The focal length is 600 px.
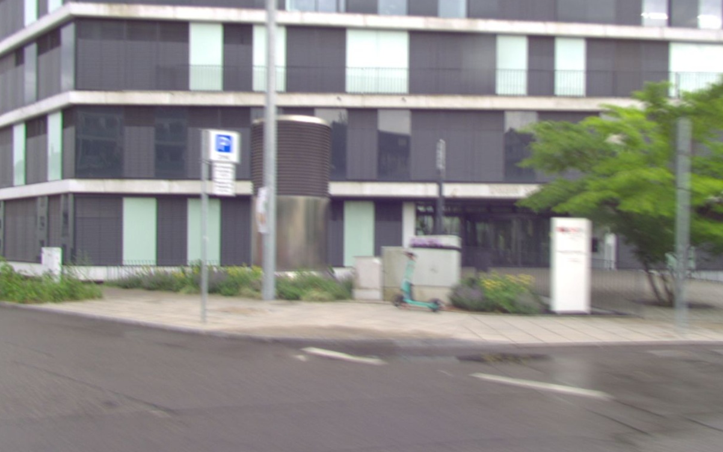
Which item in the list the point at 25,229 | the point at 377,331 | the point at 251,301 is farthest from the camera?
the point at 25,229

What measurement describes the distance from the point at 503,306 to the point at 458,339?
357cm

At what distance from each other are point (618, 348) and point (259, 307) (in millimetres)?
8200

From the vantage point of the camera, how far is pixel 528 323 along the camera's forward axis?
11618mm

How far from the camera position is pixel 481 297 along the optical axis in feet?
42.3

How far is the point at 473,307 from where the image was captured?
13.0m

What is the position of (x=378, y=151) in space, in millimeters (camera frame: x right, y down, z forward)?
(681, -3066, 25557)

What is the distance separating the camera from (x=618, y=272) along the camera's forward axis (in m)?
13.3

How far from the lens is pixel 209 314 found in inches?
523

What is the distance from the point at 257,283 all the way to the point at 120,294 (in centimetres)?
611

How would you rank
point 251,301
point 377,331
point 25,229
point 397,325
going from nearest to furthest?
point 377,331 → point 397,325 → point 251,301 → point 25,229

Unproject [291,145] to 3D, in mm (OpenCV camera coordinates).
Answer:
(-2187, -2423, 18644)

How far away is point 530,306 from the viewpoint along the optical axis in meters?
12.4

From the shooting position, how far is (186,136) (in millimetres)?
25308

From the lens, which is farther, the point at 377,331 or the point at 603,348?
the point at 377,331

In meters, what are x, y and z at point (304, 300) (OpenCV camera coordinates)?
(-1.49, 1.87, 15.46)

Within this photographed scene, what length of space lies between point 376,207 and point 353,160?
2.36m

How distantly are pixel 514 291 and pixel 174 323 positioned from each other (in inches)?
284

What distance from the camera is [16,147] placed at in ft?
95.7

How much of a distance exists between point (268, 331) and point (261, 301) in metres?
5.88

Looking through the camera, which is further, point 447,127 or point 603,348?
point 447,127

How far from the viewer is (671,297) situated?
1587 centimetres

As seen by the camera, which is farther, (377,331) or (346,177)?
(346,177)
